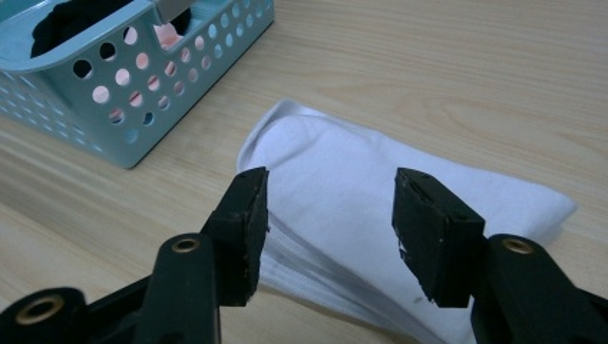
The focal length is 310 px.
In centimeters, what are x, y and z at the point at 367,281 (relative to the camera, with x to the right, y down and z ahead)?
(2.7, 4.6, 13.1)

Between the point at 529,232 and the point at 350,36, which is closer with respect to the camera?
the point at 529,232

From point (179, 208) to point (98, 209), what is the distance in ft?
0.16

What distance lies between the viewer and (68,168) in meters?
0.20

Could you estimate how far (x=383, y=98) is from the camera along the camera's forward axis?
0.721 feet

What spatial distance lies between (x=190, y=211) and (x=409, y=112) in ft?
0.50

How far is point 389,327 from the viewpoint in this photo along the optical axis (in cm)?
13.2

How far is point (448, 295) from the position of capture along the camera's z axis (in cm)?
7.2

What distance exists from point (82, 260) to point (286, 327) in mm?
114

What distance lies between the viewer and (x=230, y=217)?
0.234 feet

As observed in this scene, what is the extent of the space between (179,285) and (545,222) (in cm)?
15.7

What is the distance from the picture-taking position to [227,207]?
0.08 m

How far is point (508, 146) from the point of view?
188 millimetres

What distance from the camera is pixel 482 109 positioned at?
0.682 ft

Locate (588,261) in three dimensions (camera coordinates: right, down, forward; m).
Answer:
(0.135, 0.043, 0.146)

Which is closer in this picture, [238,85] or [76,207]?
[76,207]

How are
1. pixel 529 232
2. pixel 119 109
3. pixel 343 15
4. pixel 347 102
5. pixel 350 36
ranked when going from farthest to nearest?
1. pixel 343 15
2. pixel 350 36
3. pixel 347 102
4. pixel 119 109
5. pixel 529 232
